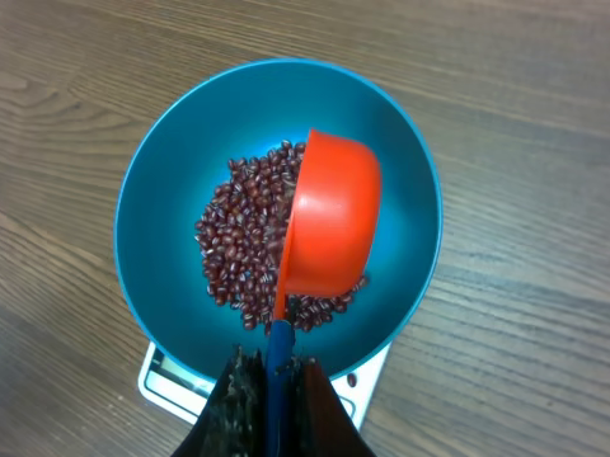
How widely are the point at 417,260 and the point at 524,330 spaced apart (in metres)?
0.111

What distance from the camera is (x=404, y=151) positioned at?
21.1 centimetres

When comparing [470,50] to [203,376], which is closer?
[203,376]

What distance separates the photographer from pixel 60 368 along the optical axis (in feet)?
1.047

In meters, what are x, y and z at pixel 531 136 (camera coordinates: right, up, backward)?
(0.154, 0.063, -0.285)

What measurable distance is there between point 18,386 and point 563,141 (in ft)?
1.471

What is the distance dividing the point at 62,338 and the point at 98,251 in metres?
0.074

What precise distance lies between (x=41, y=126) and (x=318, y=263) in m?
0.359

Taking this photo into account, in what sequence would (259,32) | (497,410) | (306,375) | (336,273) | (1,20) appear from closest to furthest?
(306,375) < (336,273) < (497,410) < (259,32) < (1,20)

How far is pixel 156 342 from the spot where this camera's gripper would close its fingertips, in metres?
0.127

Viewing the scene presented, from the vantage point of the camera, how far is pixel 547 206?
0.275 m

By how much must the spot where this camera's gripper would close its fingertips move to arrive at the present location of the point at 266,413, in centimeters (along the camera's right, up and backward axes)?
(-0.2, 0.5, 2.9)

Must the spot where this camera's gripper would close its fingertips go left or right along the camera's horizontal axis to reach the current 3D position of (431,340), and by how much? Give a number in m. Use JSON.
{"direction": "right", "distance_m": 0.086}

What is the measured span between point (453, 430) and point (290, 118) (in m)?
0.219

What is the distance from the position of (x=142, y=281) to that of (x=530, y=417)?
0.242 meters

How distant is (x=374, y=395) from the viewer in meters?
0.272

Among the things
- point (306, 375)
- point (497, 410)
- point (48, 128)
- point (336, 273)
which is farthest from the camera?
point (48, 128)

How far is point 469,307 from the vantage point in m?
0.271

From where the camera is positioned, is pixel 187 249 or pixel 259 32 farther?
pixel 259 32

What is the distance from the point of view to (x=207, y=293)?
0.259 m

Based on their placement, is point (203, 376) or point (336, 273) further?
point (203, 376)

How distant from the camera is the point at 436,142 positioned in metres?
0.297

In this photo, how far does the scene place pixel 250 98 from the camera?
238 mm

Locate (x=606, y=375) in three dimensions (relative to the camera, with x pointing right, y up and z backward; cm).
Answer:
(17.8, -8.7, -25.0)

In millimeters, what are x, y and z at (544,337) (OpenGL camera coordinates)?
(148, -67, -260)

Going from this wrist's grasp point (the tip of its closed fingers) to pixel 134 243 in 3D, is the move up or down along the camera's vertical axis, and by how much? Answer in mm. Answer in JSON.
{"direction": "up", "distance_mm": 26}

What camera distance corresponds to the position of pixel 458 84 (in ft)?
0.993
